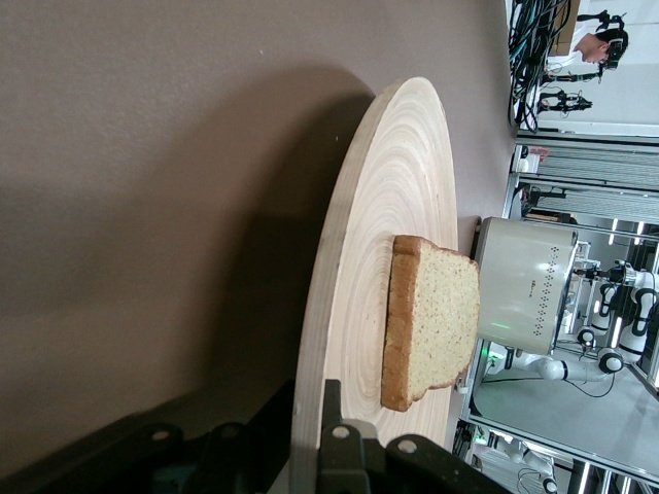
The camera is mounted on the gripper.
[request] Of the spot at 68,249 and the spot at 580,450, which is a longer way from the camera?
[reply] spot at 580,450
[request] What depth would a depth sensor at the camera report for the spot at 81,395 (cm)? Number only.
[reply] 10.9
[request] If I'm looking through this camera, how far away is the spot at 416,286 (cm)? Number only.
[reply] 24.5
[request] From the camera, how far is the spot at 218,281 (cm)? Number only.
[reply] 15.1
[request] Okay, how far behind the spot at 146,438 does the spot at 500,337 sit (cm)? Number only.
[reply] 65.4
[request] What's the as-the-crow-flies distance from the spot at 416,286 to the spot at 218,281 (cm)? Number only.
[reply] 13.4
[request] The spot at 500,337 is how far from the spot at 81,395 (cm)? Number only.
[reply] 77.4
